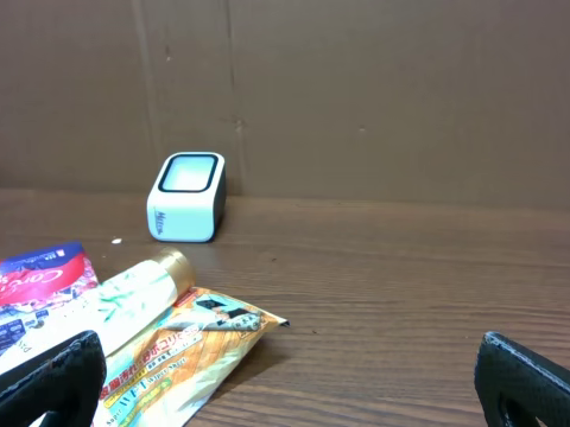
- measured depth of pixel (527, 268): 0.44m
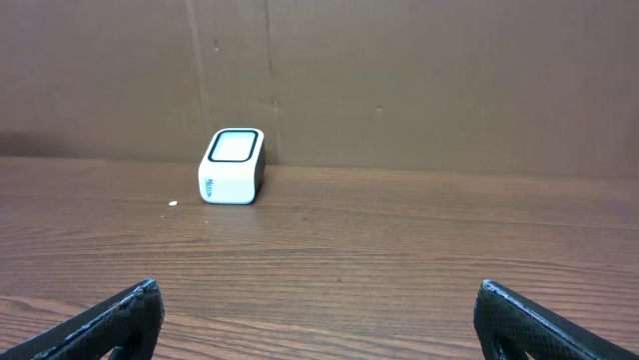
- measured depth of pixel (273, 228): 0.45m
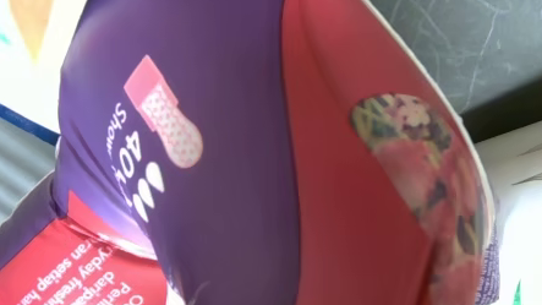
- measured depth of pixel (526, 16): 0.10m
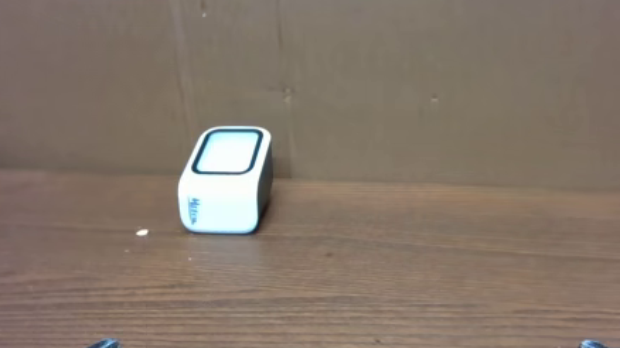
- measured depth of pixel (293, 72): 0.61m
